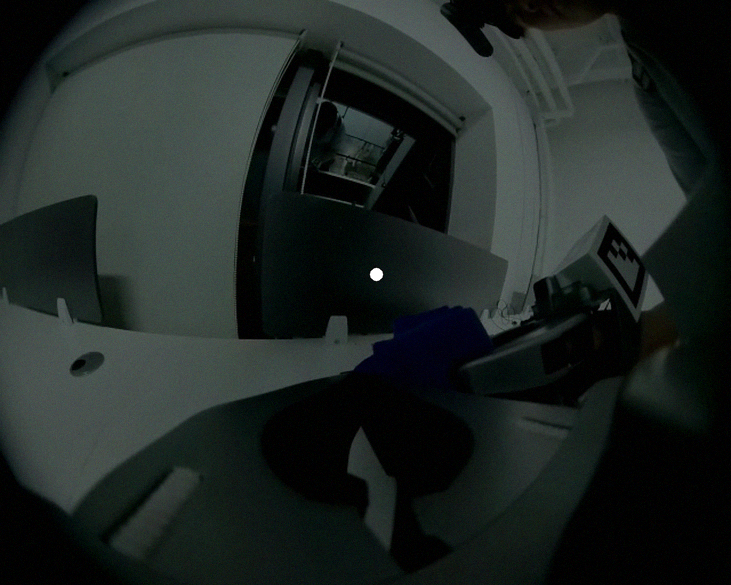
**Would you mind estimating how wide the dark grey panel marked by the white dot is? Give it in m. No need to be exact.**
about 0.24 m

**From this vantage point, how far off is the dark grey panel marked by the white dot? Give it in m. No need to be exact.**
about 0.32 m

